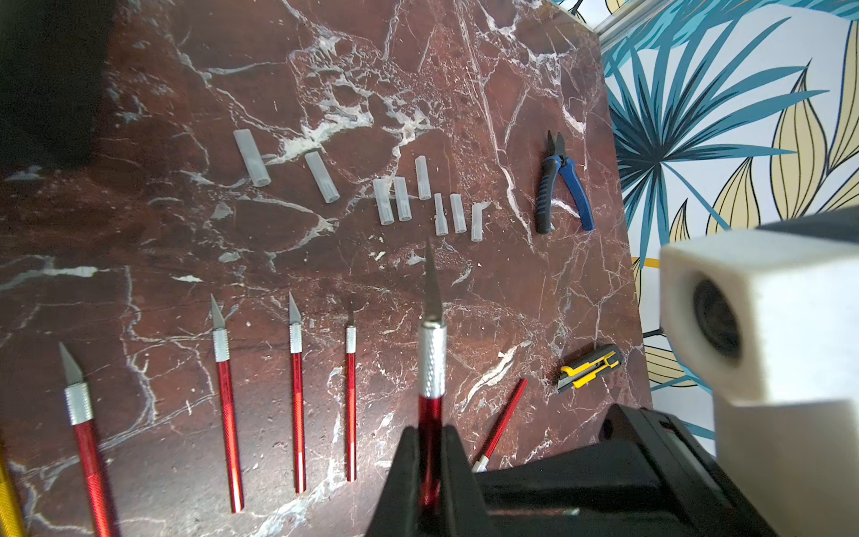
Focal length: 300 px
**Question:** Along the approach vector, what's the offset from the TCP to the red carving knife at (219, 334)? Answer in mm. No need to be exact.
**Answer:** around 102 millimeters

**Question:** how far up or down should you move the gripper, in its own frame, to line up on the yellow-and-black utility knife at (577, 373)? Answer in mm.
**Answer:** down by 207 millimeters

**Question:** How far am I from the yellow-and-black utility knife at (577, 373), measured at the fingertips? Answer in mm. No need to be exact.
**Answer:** around 368 millimeters

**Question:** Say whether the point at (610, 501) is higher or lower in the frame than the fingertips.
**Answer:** lower

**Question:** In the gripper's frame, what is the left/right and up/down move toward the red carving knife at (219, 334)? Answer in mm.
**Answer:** left by 143 millimeters; down by 43 millimeters

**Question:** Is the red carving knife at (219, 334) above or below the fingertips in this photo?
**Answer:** above

